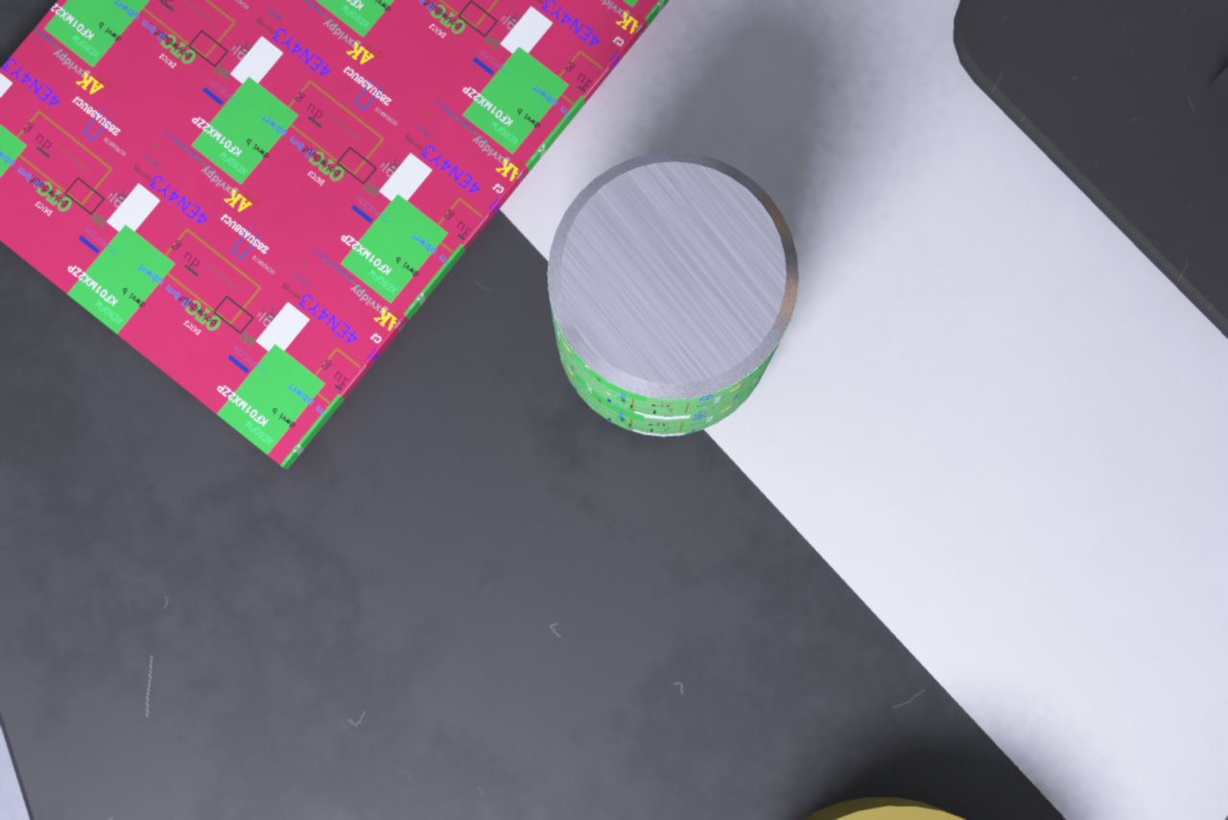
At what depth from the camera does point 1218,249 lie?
73.7 cm

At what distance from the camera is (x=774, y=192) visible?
29.50 inches

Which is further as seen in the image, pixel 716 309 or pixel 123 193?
pixel 123 193

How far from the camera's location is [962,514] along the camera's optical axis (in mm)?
736

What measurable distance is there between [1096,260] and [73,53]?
35.9 centimetres

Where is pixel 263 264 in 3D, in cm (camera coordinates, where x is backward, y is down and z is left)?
(-73.5, -4.9, 11.9)

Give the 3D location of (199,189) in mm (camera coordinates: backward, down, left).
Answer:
(-738, -75, 141)

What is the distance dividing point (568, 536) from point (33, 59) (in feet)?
0.806

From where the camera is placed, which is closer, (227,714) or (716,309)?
(716,309)

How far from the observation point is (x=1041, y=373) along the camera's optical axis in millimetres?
742

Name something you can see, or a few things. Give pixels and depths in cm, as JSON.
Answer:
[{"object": "can", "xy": [671, 291], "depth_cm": 63.4}]

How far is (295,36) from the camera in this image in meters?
0.744

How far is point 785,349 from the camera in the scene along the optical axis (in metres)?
0.743

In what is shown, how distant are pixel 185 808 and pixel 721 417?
222 millimetres

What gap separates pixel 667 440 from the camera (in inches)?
29.18

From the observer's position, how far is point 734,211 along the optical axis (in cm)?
63.7

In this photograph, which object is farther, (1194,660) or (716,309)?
(1194,660)

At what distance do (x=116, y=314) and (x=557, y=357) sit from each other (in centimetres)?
15.0
